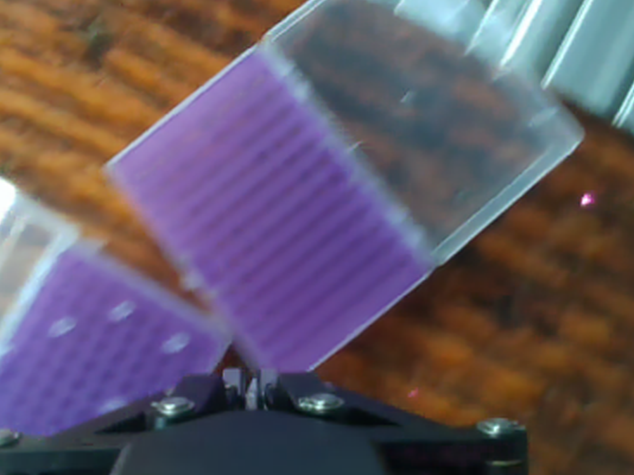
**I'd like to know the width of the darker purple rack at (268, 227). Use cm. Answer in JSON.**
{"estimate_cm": 12.0}

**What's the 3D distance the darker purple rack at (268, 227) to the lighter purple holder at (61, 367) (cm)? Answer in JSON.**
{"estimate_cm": 10.5}

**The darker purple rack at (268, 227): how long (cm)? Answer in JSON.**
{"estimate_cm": 17.4}

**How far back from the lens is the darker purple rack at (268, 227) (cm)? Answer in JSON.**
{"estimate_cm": 32.8}

